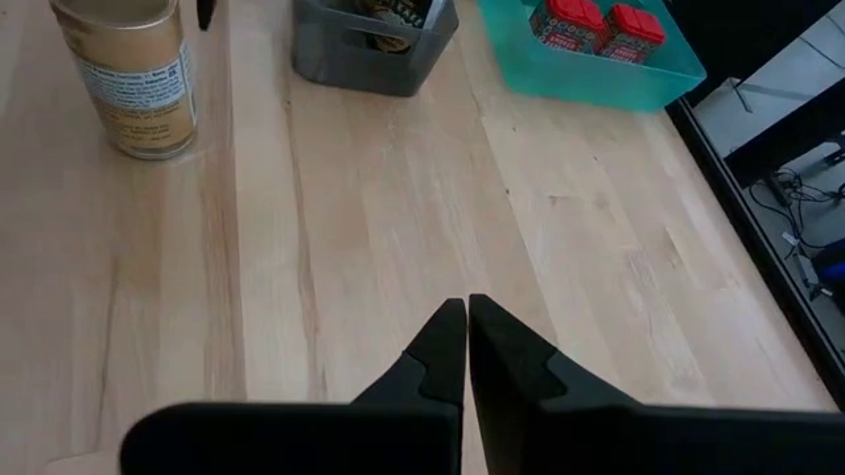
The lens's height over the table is 29.1 cm.
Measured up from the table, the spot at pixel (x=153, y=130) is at 3.3 cm.
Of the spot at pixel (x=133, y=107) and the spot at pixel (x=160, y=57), the spot at pixel (x=133, y=107) is lower.
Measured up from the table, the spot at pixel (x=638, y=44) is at 6.3 cm.
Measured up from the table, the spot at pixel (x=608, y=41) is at 5.6 cm.
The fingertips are 19.6 cm off the table.
